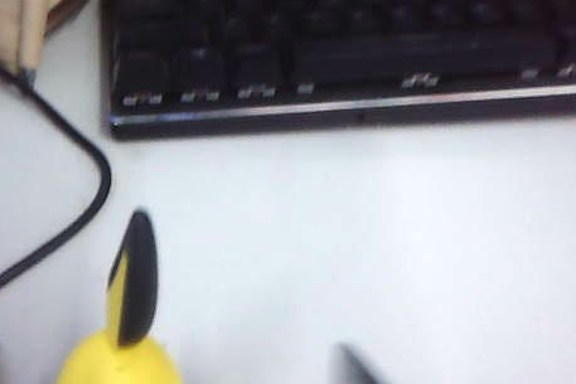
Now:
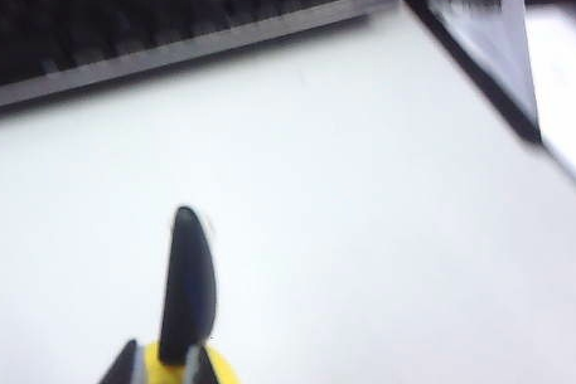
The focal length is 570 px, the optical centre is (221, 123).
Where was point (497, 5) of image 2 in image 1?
out of view
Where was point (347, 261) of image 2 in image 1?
out of view
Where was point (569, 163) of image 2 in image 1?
out of view
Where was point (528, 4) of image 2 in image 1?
out of view
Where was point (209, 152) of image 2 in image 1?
out of view
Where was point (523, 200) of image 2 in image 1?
out of view
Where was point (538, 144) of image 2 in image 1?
out of view
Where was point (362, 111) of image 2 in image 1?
out of view
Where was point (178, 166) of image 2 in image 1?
out of view
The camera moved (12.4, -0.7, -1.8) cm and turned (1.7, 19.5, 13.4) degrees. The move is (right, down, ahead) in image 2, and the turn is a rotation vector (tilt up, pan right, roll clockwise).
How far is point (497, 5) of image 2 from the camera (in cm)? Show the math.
Match in image 1: out of view, so can't triangulate
Estimated depth: about 45.5 cm
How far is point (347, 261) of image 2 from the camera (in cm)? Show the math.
Match in image 1: out of view, so can't triangulate
Estimated depth: about 24.9 cm
